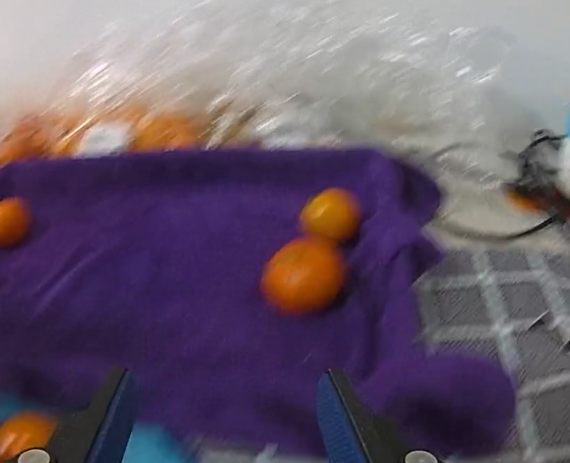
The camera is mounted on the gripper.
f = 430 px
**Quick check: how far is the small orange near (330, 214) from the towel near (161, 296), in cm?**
11.4 centimeters

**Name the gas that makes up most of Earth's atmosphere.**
Nitrogen

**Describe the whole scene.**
A purple cloth is spread out with several orange citrus fruits on and around it. Behind it is crinkled clear plastic with more orange items, and a grey checked fabric and some dark cables are on the right. The fingers of a gripper reach in from the bottom edge.

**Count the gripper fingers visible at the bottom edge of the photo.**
Two

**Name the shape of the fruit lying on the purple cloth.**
Round

